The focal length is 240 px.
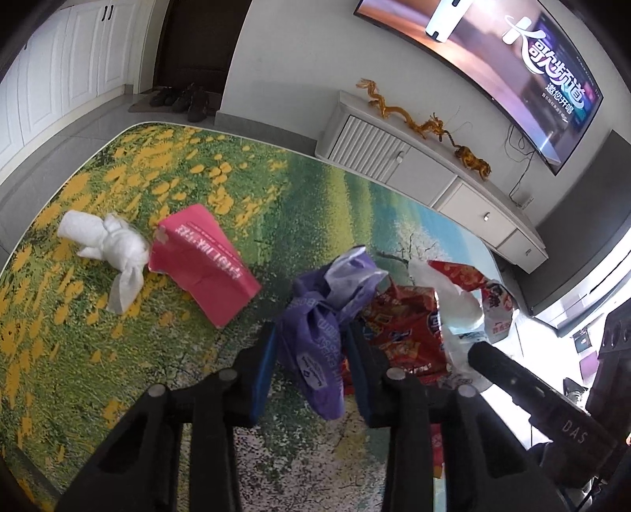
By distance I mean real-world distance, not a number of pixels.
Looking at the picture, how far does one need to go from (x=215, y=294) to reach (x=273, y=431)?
8.1 centimetres

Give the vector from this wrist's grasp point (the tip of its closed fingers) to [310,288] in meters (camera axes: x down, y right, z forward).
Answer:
(-0.022, -0.001, 0.003)

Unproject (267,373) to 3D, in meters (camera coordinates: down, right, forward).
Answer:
(0.042, -0.018, 0.087)

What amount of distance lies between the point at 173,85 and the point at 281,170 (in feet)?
6.845

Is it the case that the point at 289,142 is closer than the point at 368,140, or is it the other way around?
the point at 368,140

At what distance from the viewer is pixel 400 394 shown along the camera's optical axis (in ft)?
0.220

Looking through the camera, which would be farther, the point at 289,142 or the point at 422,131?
the point at 289,142

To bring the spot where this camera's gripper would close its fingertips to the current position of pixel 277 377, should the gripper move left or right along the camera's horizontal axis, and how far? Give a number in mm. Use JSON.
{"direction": "left", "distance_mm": 19}

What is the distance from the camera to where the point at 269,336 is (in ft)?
0.334

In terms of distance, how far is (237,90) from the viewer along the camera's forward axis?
0.983 meters

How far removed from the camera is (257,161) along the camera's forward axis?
238mm

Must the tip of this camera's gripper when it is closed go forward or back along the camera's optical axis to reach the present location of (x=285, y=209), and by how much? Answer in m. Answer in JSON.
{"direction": "forward", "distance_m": 0.078}

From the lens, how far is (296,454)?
0.102 m

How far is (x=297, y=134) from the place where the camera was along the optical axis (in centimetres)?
115.9

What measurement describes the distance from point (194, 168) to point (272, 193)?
83 mm

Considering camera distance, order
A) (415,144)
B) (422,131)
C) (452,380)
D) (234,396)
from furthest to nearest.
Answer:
(422,131), (415,144), (452,380), (234,396)

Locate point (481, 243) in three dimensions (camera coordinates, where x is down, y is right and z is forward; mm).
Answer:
(-36, 283, 333)

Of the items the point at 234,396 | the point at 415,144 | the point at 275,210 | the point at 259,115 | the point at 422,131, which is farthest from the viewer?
the point at 259,115

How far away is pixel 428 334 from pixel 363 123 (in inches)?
36.35

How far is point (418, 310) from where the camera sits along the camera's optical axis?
129 millimetres

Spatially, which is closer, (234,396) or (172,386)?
(234,396)

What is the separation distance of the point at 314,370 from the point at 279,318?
4.9 cm

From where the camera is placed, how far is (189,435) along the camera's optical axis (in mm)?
90

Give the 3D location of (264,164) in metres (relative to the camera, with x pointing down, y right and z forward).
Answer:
(-0.108, -0.051, 0.239)

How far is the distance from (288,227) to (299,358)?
11.5 cm

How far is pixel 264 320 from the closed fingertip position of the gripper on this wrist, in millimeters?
32

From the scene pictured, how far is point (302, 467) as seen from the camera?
98 millimetres
